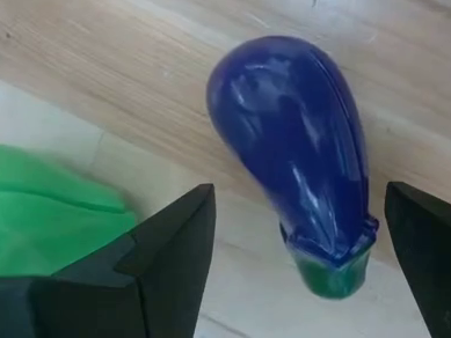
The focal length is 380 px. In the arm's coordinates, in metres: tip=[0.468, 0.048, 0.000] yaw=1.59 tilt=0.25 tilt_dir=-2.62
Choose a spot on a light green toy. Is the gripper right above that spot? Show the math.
Light green toy: pixel (0, 215)
Spot straight below the gripper: (301, 196)
Error right in the picture ~ -0.069 m
Error up in the picture ~ 0.001 m
Picture right, in the arm's axes = (cos(yaw), sin(yaw)) = (cos(1.59), sin(1.59)) = (-0.019, 1.000)
Picture up, in the arm's axes = (-sin(yaw), cos(yaw)) = (-1.000, -0.019)
Move = error right * picture right + error up * picture up = -0.069 * (-0.019, 1.000) + 0.001 * (-1.000, -0.019) = (0.000, -0.069) m
New position = tip + move = (0.468, 0.048) + (0.000, -0.069) = (0.468, -0.021) m
Distance to move = sqrt(0.000**2 + (-0.069)**2) = 0.069 m
Lined up (within 0.02 m)? 0.069 >= 0.02, so no
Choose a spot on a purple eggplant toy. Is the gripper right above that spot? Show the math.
Purple eggplant toy: pixel (281, 102)
Spot straight below the gripper: (301, 196)
Error right in the picture ~ -0.004 m
Error up in the picture ~ 0.028 m
Picture right, in the arm's axes = (cos(yaw), sin(yaw)) = (cos(1.59), sin(1.59)) = (-0.019, 1.000)
Picture up, in the arm's axes = (-sin(yaw), cos(yaw)) = (-1.000, -0.019)
Move = error right * picture right + error up * picture up = -0.004 * (-0.019, 1.000) + 0.028 * (-1.000, -0.019) = (-0.028, -0.005) m
New position = tip + move = (0.468, 0.048) + (-0.028, -0.005) = (0.440, 0.043) m
Distance to move = sqrt((-0.028)**2 + (-0.005)**2) = 0.028 m
Lined up (within 0.02 m)? 0.028 >= 0.02, so no
